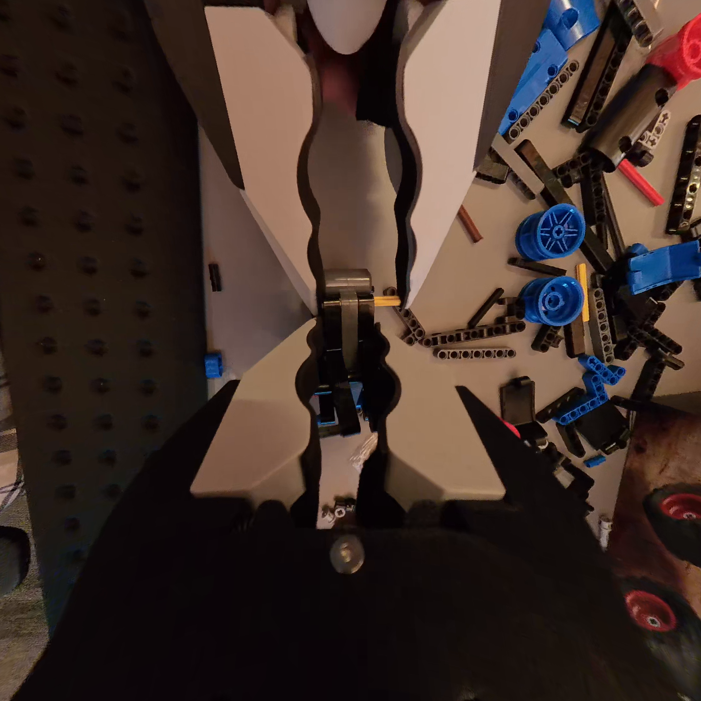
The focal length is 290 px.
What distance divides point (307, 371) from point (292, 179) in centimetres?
6.4

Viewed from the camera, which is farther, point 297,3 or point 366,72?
point 366,72

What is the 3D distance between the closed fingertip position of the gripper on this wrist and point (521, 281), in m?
0.126

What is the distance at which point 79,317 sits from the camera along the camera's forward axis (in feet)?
0.507

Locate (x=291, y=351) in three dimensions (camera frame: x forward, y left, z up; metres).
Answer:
(0.107, 0.021, 0.000)

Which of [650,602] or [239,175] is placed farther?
[650,602]

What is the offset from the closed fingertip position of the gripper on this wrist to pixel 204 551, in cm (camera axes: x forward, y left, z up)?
(-10.3, 2.5, -4.9)

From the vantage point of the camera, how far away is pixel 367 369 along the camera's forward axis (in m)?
0.144

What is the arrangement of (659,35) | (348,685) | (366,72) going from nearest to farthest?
(348,685) < (366,72) < (659,35)

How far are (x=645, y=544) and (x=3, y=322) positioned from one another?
0.426 m

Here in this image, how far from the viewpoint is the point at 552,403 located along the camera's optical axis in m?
0.214

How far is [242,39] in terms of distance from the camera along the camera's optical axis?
0.075m

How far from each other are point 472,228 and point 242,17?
15.0cm

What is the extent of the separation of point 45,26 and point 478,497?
0.819 feet

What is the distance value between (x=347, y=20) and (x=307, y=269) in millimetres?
75

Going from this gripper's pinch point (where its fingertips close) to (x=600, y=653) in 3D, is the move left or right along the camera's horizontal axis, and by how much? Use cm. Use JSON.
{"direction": "right", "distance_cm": 3.3}

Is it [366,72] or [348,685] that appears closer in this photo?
[348,685]

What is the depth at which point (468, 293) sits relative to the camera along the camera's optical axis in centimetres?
19.5

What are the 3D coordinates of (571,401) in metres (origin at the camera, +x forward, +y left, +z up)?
(0.214, -0.160, -0.037)

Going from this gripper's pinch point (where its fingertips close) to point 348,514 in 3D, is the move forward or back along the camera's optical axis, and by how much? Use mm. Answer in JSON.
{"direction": "forward", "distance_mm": 59}

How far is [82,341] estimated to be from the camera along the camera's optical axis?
0.157m

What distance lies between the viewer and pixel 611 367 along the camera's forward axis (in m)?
0.212

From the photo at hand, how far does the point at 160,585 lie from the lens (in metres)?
0.045

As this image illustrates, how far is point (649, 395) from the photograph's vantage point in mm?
213

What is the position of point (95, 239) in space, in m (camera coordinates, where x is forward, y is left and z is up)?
(0.149, 0.129, 0.056)

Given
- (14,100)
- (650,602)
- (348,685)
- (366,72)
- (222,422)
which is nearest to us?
(348,685)

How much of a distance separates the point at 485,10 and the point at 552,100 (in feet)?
0.495
